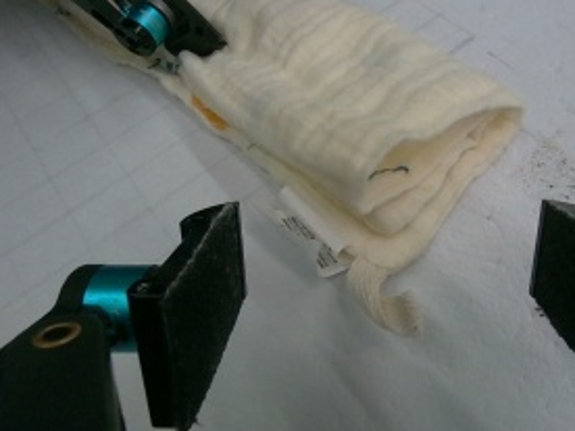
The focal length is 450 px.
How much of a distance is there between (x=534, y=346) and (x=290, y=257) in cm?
7.5

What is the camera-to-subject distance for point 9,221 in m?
0.175

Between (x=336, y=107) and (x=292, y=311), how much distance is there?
64mm

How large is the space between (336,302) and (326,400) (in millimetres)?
27

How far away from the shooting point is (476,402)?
0.372ft

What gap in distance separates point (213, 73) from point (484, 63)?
0.104 metres

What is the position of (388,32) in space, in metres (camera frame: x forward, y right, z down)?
(0.155, 0.036, -0.064)

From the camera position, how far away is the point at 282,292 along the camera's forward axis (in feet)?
0.459

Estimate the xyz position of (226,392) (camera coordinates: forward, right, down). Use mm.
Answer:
(129, -17, 49)

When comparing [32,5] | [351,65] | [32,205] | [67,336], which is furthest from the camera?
[32,5]

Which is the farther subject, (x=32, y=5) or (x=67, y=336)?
(x=32, y=5)

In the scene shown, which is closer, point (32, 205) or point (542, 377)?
point (542, 377)

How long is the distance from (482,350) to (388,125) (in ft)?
0.226

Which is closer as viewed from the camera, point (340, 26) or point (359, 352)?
point (359, 352)

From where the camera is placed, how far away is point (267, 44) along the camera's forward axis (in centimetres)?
16.5

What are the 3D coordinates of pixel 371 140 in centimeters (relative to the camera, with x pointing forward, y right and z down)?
(12.7, 2.4, -2.1)

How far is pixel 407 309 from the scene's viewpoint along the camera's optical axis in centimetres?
12.9

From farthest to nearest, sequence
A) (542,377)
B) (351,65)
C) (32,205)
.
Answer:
(32,205)
(351,65)
(542,377)

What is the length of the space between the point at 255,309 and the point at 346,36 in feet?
0.323

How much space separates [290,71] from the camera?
0.512ft

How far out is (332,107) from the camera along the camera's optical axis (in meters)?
0.141

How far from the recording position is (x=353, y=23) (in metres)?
0.160

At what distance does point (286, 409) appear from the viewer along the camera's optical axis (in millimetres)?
123
